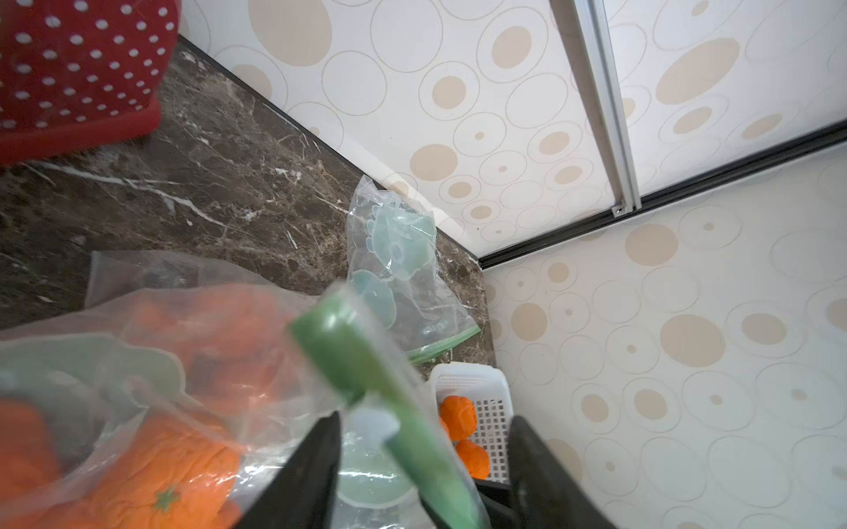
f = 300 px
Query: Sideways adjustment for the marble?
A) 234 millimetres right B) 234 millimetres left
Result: B) 234 millimetres left
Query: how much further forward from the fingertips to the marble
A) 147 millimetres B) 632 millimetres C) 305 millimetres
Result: C) 305 millimetres
